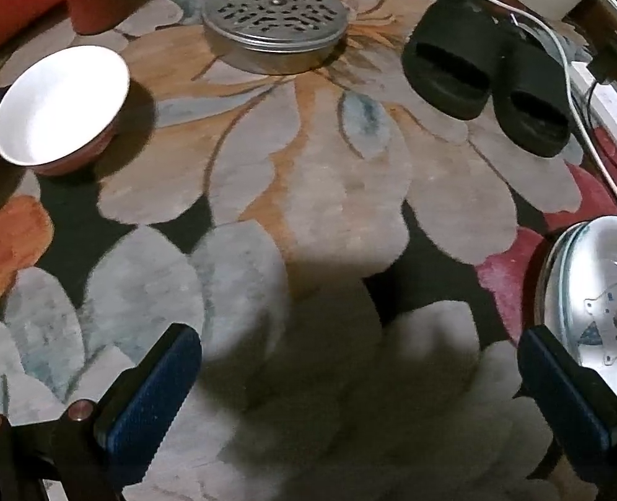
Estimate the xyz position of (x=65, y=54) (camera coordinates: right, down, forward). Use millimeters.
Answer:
(-196, -143, 223)

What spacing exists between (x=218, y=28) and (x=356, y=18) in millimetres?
174

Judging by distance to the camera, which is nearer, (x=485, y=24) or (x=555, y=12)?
(x=485, y=24)

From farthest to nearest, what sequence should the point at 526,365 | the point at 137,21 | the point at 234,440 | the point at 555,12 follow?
the point at 555,12 > the point at 137,21 > the point at 234,440 > the point at 526,365

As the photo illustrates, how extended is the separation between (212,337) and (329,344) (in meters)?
0.072

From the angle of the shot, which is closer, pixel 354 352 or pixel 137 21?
pixel 354 352

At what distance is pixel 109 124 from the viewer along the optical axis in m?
0.209

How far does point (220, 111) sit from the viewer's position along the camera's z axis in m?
0.283

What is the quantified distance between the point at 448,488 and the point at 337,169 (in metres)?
0.243

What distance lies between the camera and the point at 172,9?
323 millimetres

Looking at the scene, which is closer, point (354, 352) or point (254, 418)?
point (254, 418)

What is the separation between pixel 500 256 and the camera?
279mm

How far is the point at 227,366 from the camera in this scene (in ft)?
0.713

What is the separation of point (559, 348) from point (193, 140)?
0.265 m

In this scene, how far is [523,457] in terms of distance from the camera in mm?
218

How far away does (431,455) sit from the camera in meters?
0.214

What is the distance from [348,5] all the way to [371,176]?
24.2cm

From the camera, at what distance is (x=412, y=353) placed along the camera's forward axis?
0.238m

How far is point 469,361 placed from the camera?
241mm

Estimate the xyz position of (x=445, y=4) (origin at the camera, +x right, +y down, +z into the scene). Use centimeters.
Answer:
(14.3, -27.0, 33.4)

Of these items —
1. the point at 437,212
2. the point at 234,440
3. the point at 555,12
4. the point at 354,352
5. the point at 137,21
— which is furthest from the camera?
the point at 555,12

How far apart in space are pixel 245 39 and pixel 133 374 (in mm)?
271

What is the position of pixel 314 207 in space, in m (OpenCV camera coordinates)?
(0.004, -0.030, 0.267)
